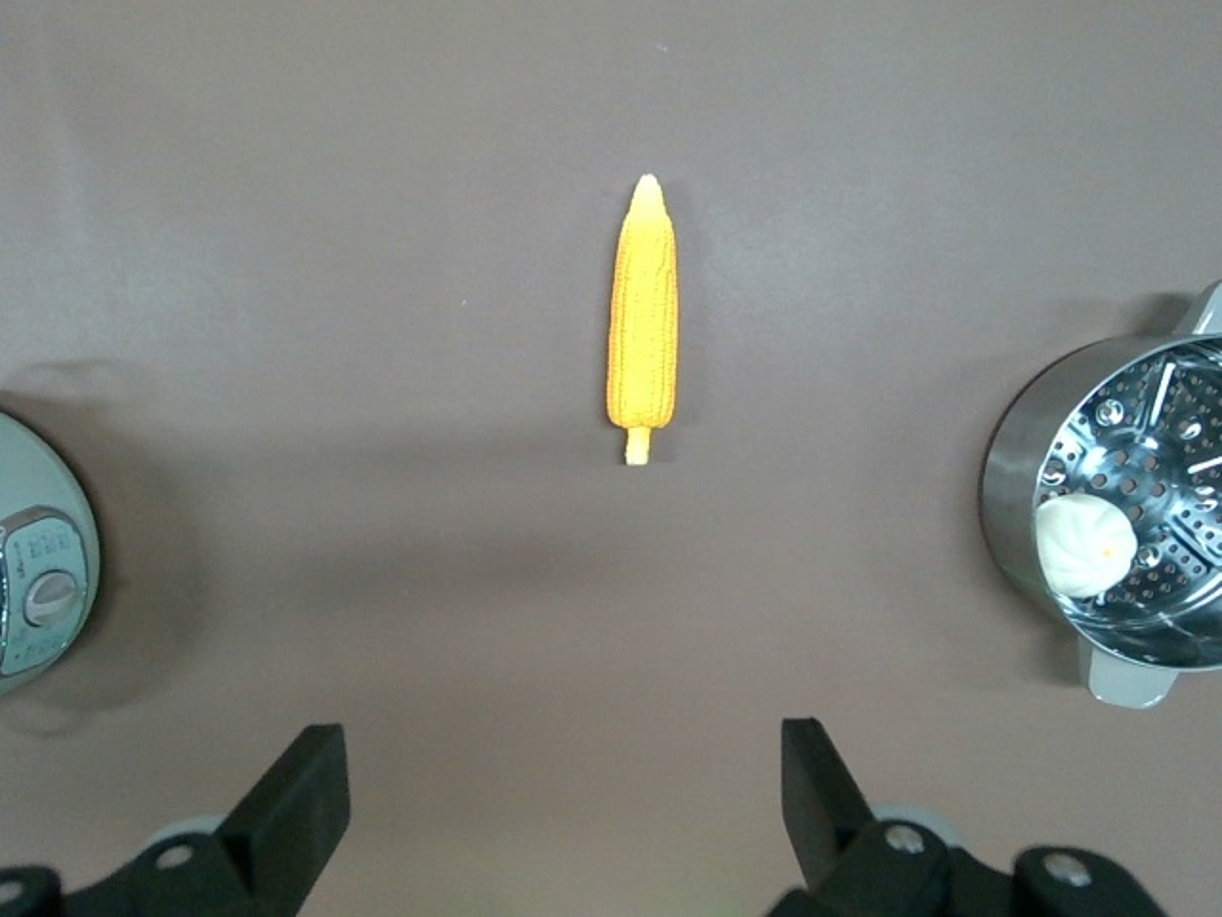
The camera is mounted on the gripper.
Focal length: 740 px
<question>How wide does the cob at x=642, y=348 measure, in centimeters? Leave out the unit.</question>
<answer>4.7</answer>
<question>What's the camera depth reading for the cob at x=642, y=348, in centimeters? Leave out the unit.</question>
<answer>52.7</answer>
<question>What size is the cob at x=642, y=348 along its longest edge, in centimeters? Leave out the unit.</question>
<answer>20.7</answer>
